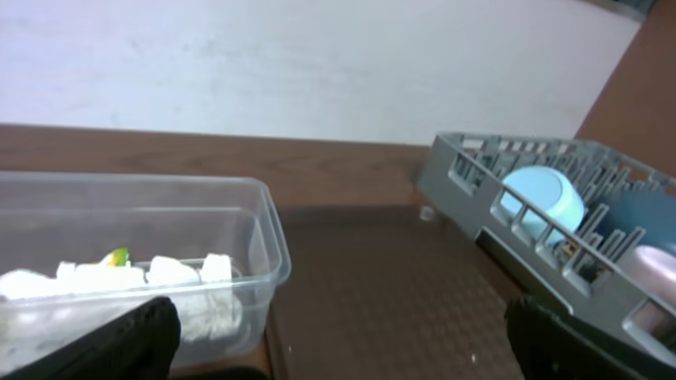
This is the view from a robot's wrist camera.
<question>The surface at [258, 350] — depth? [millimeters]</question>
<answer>292 millimeters</answer>
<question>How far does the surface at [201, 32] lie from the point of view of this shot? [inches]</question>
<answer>20.4 inches</answer>
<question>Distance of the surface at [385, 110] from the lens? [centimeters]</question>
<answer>70.7 centimeters</answer>
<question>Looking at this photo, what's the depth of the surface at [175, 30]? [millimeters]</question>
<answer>505 millimeters</answer>
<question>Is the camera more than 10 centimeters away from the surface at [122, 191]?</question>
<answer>Yes</answer>
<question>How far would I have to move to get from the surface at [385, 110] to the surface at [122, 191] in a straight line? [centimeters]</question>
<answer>52.3 centimeters</answer>
